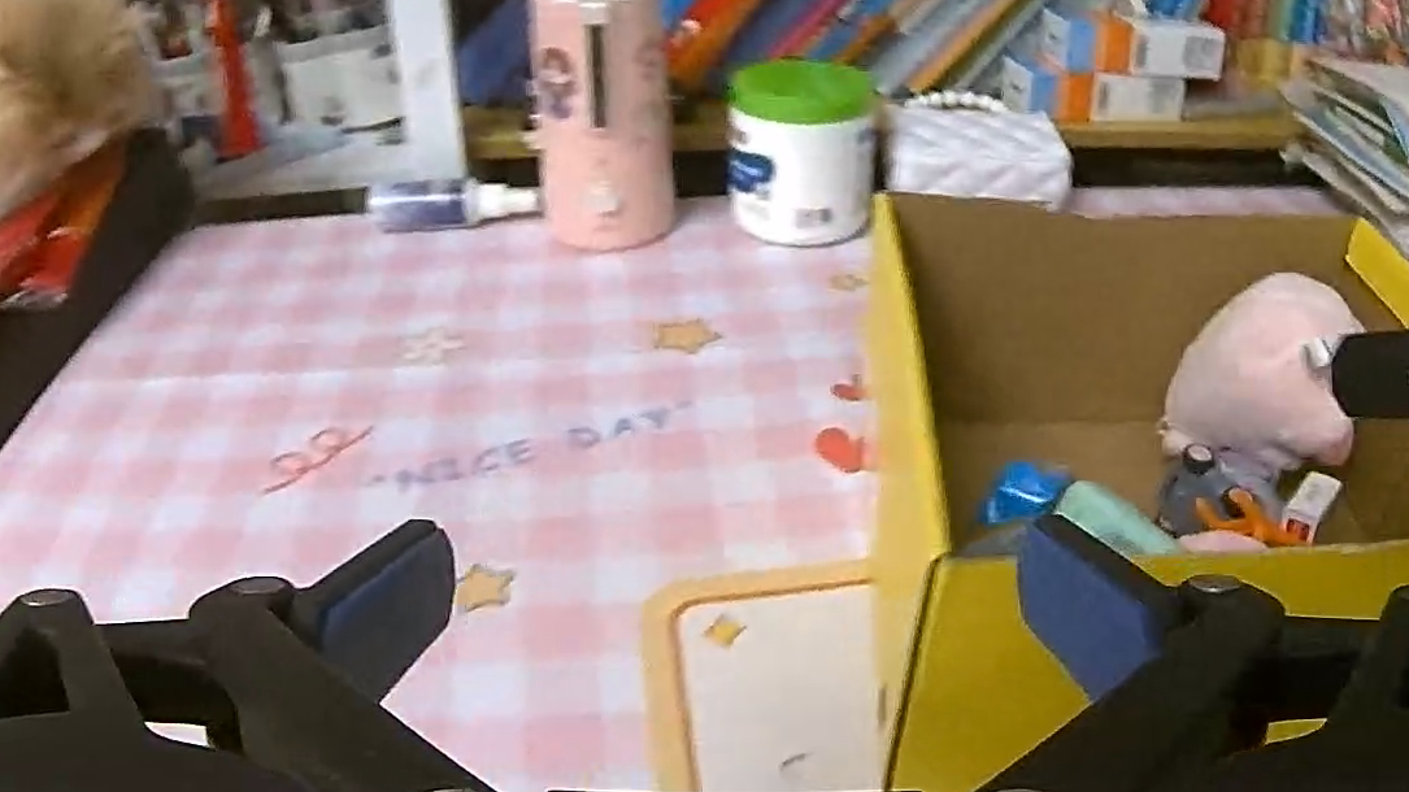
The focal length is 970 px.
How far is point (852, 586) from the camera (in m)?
0.374
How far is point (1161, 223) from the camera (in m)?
0.403
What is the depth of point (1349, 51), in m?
0.741
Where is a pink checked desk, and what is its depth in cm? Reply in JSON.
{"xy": [425, 362], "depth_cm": 51.3}
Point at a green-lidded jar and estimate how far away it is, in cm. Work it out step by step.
Location: (801, 155)
Endpoints: (728, 152), (877, 155)
Size in pixels = √((877 − 728)² + (155 − 152)²) = 149 px
Actual size ≈ 9.6 cm
Depth = focal length × actual size / size in pixels = 970 × 9.6 / 149 = 62.5 cm
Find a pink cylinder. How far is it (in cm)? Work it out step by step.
Location: (600, 116)
Endpoints: (534, 118), (669, 109)
Size in pixels = √((669 − 534)² + (118 − 109)²) = 135 px
Actual size ≈ 8.5 cm
Depth = focal length × actual size / size in pixels = 970 × 8.5 / 135 = 61.1 cm
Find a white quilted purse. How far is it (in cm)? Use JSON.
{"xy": [977, 155], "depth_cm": 64.0}
